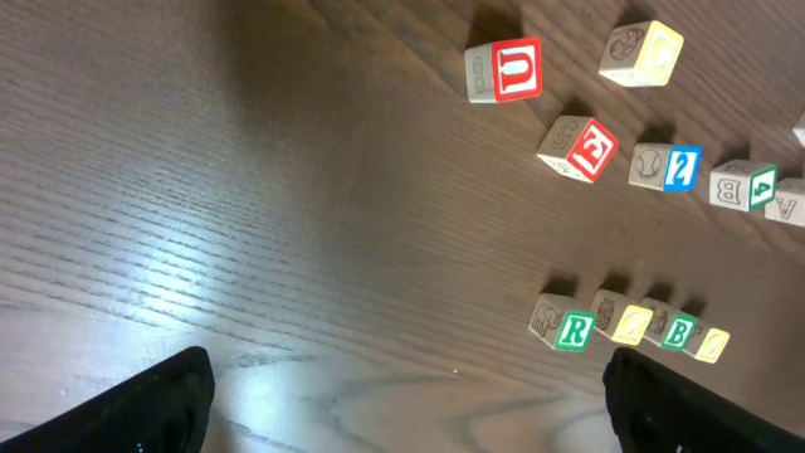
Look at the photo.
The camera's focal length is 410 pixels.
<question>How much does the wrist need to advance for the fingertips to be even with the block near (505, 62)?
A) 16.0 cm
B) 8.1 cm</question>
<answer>A</answer>
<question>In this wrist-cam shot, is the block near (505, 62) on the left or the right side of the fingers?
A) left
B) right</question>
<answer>B</answer>
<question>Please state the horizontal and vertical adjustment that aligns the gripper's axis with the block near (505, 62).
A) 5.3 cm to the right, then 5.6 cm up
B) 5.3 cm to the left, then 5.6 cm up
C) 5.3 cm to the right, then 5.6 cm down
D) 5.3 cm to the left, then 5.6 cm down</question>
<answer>A</answer>
